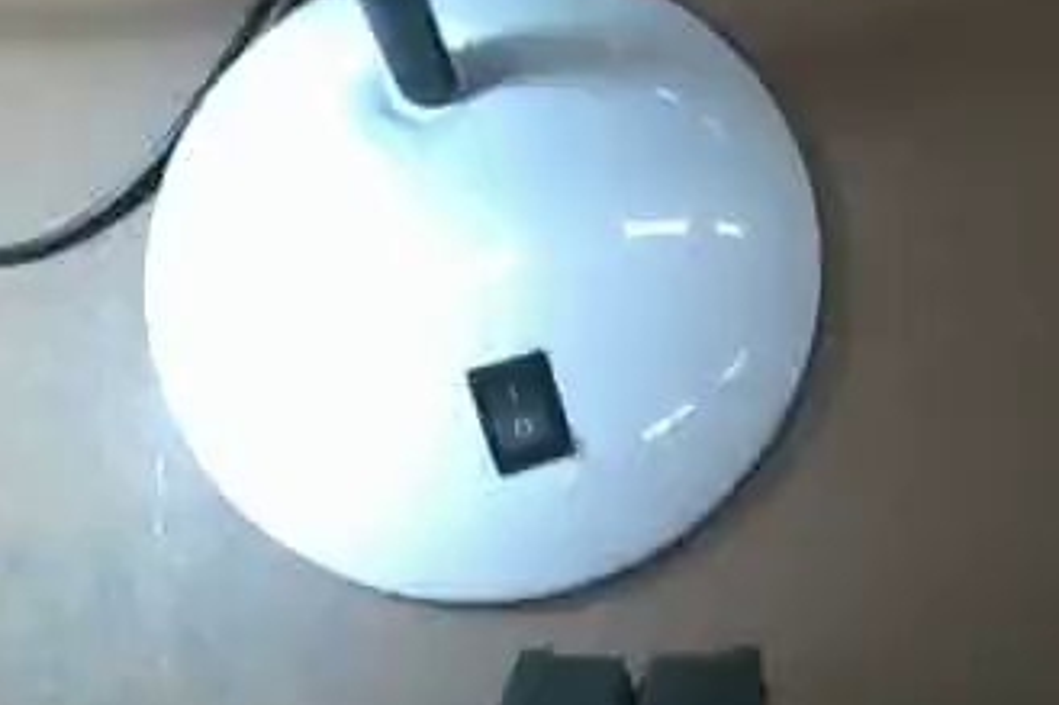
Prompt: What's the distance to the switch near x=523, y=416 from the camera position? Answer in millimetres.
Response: around 246 mm

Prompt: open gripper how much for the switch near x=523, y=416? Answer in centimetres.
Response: around 1.6 cm

